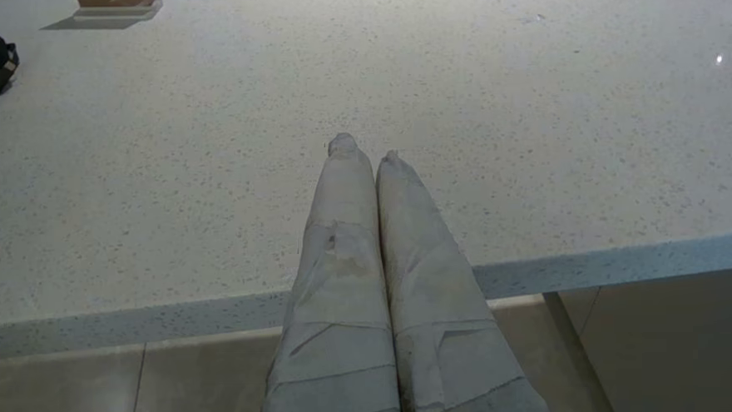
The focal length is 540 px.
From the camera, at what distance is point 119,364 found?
1.30m

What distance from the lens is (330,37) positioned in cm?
54.3

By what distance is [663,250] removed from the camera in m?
0.35

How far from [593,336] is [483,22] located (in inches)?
31.52

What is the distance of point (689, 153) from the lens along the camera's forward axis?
399 millimetres

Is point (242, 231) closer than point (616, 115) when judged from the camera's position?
Yes

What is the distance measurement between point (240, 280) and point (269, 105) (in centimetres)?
19.1

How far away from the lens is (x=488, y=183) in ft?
1.25

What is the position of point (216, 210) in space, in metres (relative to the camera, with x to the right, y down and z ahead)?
(-0.106, 0.003, 0.371)

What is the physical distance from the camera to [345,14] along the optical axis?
578mm

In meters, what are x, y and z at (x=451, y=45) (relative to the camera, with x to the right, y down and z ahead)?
(0.080, -0.154, 0.519)

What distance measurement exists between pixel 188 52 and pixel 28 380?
3.780ft

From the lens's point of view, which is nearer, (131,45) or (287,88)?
(287,88)

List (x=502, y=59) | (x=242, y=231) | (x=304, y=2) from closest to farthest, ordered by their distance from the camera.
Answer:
1. (x=242, y=231)
2. (x=502, y=59)
3. (x=304, y=2)

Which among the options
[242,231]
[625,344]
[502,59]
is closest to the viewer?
[242,231]

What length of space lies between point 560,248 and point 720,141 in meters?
0.17

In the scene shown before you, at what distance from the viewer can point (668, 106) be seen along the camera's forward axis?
43.7 centimetres

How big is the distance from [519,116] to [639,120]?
3.51 inches

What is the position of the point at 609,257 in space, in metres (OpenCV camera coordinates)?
(0.152, 0.033, 0.347)

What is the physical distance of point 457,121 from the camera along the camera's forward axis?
43.4 centimetres

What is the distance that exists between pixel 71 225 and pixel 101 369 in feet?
3.63

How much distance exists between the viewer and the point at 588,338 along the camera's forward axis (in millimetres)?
1143

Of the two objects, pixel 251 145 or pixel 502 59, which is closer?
pixel 251 145
